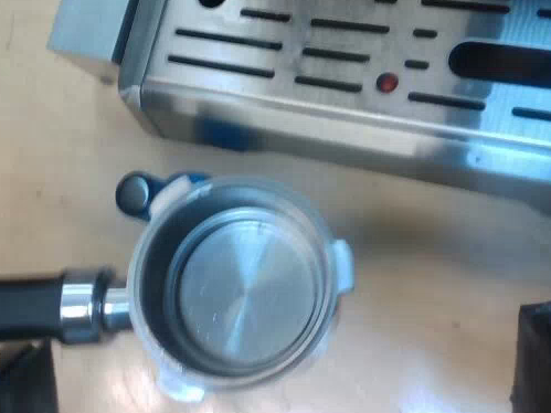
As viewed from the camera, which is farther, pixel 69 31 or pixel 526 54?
pixel 69 31

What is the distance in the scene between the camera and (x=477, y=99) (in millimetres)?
316

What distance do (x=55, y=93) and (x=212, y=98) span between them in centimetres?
16.4

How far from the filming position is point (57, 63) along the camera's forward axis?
482 millimetres

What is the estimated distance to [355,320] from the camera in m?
0.38

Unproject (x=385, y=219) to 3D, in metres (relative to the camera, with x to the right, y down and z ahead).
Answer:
(0.062, 0.007, 0.378)

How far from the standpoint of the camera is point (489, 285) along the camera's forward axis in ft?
1.16

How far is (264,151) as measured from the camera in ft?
1.35

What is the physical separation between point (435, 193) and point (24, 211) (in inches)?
11.05

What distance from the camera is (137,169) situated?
1.456ft

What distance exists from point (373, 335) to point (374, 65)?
0.474ft

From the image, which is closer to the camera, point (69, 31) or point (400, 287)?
point (400, 287)

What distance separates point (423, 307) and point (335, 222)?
69 mm

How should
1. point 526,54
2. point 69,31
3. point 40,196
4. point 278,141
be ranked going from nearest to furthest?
point 526,54 → point 278,141 → point 69,31 → point 40,196

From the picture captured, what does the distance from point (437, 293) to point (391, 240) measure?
0.04 meters

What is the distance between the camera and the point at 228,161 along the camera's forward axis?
0.42 meters

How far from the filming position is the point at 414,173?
347 millimetres

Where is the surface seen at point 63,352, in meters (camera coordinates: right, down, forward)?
(-0.138, 0.096, 0.439)

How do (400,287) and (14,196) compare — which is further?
(14,196)

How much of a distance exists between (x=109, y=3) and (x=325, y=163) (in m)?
0.16

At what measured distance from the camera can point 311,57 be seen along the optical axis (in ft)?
1.15

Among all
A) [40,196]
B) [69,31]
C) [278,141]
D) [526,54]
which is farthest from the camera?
[40,196]

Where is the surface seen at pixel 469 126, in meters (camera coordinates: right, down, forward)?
(0.090, -0.037, 0.314)
